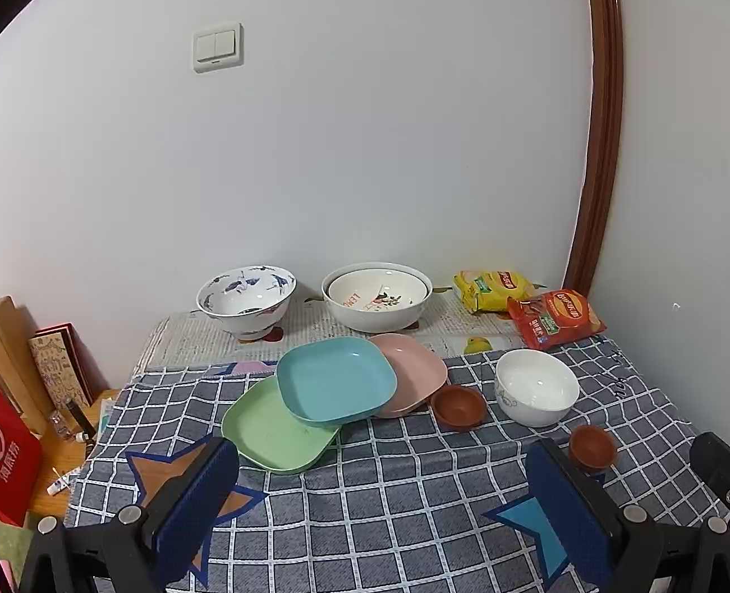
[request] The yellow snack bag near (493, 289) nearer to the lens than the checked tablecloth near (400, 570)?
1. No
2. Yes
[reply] 1
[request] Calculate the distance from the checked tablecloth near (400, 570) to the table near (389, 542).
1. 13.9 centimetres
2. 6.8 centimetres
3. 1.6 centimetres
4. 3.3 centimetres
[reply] 4
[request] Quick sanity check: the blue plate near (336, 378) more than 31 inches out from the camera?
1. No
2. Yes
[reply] 1
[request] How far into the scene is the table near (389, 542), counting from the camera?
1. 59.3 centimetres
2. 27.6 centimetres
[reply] 2
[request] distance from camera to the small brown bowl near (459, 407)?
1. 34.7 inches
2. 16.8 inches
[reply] 2
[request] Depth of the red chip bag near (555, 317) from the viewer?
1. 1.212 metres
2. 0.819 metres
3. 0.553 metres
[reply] 3
